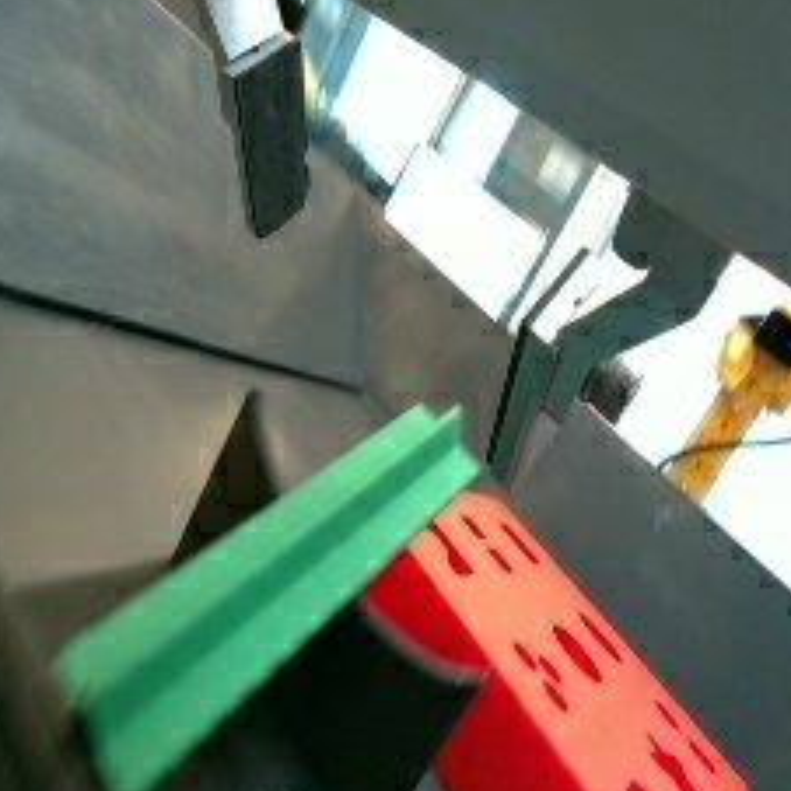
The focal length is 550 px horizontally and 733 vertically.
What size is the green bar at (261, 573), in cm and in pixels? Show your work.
Actual span ~ 14.8 cm
Opposite edges: (88, 737), (430, 415)
Apparent span = sqrt((430 - 88)**2 + (737 - 415)**2) = 470 px
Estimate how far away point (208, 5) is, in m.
0.132
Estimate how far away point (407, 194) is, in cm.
221.2
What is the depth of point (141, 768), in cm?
12.4
